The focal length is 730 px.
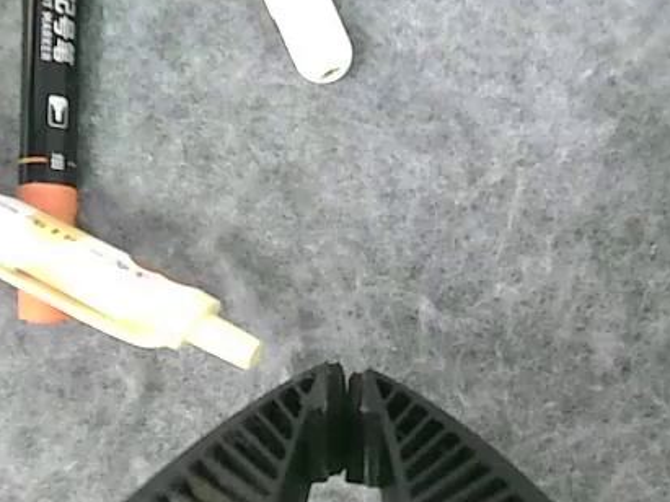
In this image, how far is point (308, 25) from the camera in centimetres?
13.8

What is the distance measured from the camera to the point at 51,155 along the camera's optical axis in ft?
0.47

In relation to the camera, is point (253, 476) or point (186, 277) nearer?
point (253, 476)

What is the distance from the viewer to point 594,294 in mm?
132

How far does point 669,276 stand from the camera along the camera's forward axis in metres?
0.13

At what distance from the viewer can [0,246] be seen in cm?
13.5

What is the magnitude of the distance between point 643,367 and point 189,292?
8.2cm

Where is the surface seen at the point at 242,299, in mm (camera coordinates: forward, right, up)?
(142, -18, -9)

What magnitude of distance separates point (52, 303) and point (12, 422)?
26mm

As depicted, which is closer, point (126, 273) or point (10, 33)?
point (126, 273)

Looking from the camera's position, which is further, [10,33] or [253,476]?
[10,33]

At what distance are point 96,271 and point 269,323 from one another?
1.24 inches

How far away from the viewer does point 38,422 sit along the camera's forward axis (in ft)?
0.47

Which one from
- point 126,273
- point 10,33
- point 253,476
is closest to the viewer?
point 253,476

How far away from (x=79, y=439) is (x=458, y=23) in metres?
0.11

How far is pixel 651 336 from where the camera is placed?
5.10 inches

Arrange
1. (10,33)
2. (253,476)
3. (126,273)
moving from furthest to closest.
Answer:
(10,33)
(126,273)
(253,476)

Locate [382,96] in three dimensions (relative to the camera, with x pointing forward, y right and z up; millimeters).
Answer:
(144, 9, 30)

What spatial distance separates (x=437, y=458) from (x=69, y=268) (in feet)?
0.23

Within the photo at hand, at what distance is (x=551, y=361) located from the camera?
0.432ft

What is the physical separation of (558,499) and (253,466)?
0.195 ft

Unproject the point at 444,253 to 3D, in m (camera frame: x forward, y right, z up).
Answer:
(0.138, 0.021, 0.000)

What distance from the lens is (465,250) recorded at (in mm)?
137
